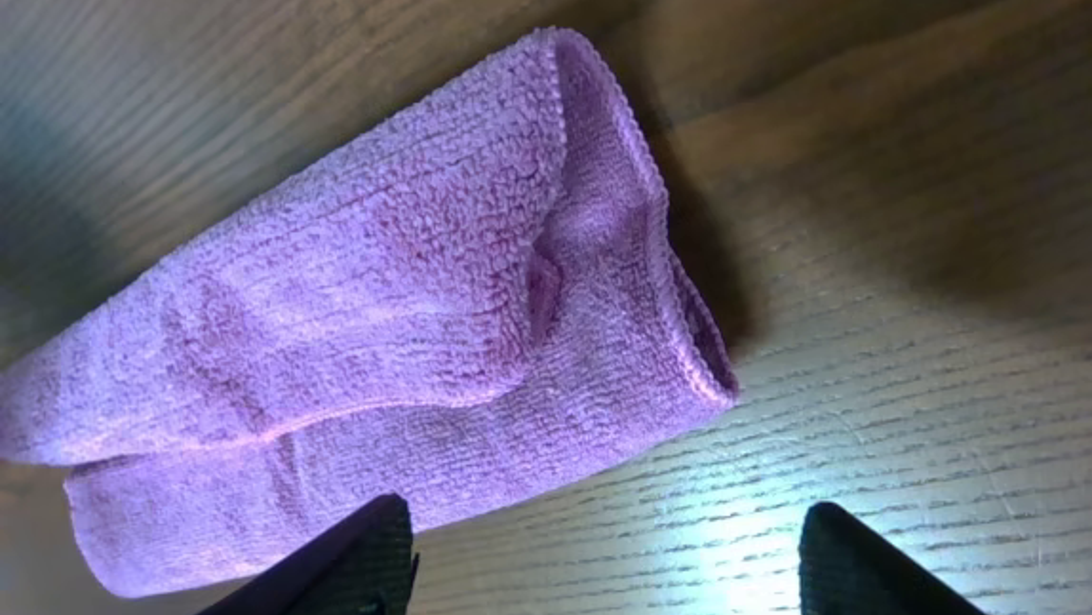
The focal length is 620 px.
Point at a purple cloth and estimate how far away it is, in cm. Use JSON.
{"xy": [429, 334], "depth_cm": 15.2}
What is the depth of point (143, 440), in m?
0.210
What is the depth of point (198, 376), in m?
0.190
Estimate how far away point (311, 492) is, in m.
0.198
